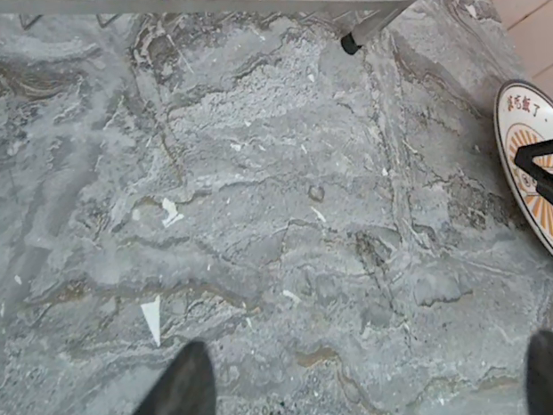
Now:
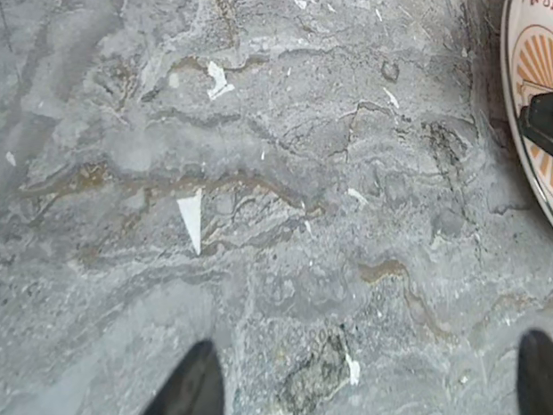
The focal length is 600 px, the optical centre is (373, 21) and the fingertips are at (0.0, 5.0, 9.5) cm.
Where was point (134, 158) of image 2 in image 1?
[107, 275]
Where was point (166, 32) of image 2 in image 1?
[130, 179]
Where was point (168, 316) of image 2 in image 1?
[136, 394]
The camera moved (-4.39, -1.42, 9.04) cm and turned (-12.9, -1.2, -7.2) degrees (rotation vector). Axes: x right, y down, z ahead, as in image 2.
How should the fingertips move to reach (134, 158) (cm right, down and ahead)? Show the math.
Same point in image 1: (107, 275)
Lens distortion: small, but non-square pixels can throw off triangulation
Depth ≈ 19.9 cm
Right of the camera ≈ -7.9 cm
Down from the camera ≈ 4.3 cm
Offset = (right, down, depth) − fingertips = (-7.9, 4.3, 19.9) − (0.0, 5.0, 9.5) = (-7.9, -0.7, 10.4) cm
Is that point where the fingertips would close? no
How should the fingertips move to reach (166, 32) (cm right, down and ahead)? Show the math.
Same point in image 1: (130, 179)
Lens distortion: small
With the camera's turn undone = (130, 179) rotated by (12.9, 1.2, 7.2) degrees = (142, 11)
Shift in x = 142 − 166 = -24 px
Pixels from centre = 142 − 373 = -231 px
Depth = (focal length × move right − pixels from centre × move ahead) / shift = (600 × (-4.39) − (-231) × 9.04) / (-24) = (-2634 − (-2088.24)) / (-24) = -545.76 / (-24) = 22.7 cm
Right of the camera = (x − centre x) × depth / focal length = (166 − 373) × 22.7 / 600 = -7.8 cm
Down from the camera = (y − centre y) × depth / focal length = (32 − 21) × 22.7 / 600 = 0.4 cm
Offset = (right, down, depth) − fingertips = (-7.8, 0.4, 22.7) − (0.0, 5.0, 9.5) = (-7.8, -4.6, 13.2) cm
Is that point where the fingertips would close? no
